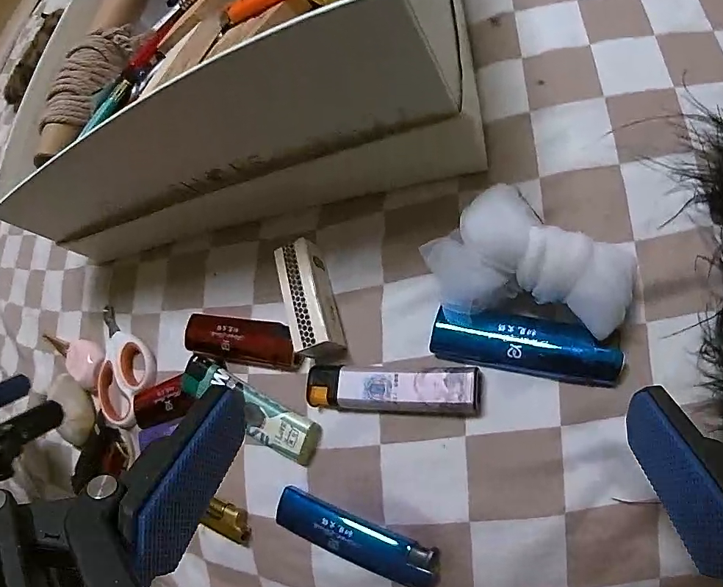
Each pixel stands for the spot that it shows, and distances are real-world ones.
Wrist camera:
the point at column 131, row 121 to the point at column 578, row 315 straight line ... 19.6 cm
viewer distance to the lighters located at column 357, row 537 ... 18.2 cm
the point at column 359, row 45 camera distance ... 13.1 cm
viewer distance to the point at column 131, row 121 ... 16.3 cm
the point at column 61, row 233 depth value ... 27.1 cm
distance camera to the point at column 578, row 315 ... 15.6 cm
camera range to the point at column 106, row 90 ... 25.9 cm
